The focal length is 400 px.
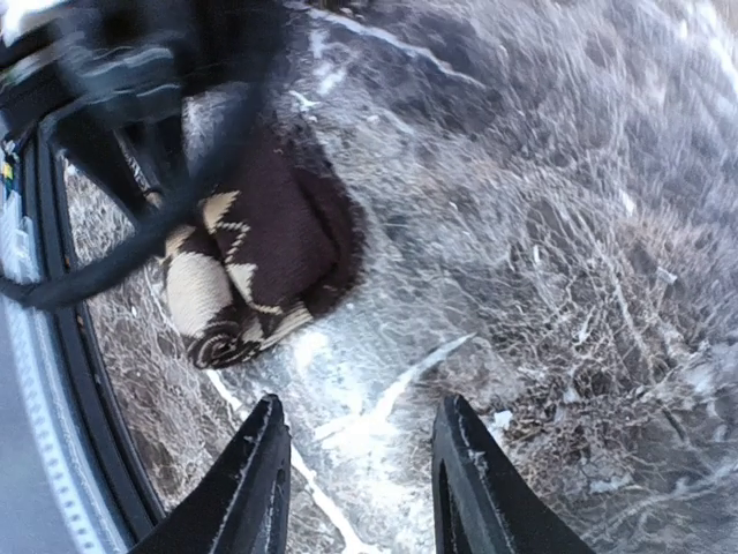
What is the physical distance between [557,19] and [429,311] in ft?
0.454

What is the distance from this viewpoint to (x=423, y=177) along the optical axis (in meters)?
0.144

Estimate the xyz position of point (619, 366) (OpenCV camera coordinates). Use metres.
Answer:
(0.089, 0.030, 0.112)

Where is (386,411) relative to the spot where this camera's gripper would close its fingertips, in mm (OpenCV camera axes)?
(10, 19, 58)

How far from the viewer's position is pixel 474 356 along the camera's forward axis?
13.0 cm

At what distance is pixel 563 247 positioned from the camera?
12.4cm

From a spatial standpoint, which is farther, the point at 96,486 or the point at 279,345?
the point at 96,486

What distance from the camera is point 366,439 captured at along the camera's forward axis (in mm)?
139

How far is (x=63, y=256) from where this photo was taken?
22.7 centimetres

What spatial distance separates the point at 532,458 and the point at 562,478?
0.014 meters

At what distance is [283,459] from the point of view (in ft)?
0.247

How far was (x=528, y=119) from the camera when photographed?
0.132 metres

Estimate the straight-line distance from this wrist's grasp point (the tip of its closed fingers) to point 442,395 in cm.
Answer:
6.0

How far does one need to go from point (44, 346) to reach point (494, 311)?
0.289 m

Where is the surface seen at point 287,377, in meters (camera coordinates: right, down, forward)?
(-0.028, 0.040, 0.153)

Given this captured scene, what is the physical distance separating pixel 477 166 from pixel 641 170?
0.064 m

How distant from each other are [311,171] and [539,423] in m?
0.131

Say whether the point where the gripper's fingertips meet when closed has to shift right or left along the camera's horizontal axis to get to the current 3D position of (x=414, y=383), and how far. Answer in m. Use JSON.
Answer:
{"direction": "right", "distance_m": 0.019}

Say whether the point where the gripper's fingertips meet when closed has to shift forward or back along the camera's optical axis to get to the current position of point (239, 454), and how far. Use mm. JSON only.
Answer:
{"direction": "back", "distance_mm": 23}

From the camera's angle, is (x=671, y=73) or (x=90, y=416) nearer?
(x=671, y=73)

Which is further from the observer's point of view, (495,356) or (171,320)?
(171,320)

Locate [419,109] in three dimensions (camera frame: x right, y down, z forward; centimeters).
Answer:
(2.5, -6.8, 14.8)

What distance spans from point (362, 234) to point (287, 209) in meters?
0.030

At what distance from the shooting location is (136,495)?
179 millimetres

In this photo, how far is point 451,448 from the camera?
0.221 feet
